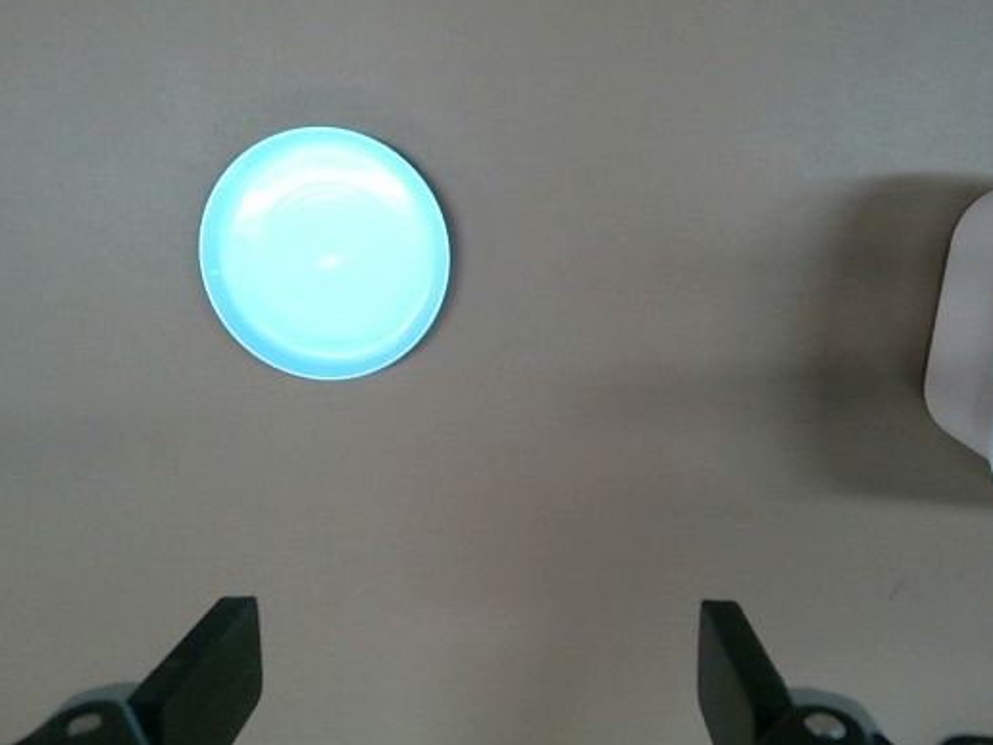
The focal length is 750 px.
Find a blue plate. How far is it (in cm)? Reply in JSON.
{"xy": [324, 247], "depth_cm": 56.3}
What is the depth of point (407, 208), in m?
0.55
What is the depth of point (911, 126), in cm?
54.7
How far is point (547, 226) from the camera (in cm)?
56.3
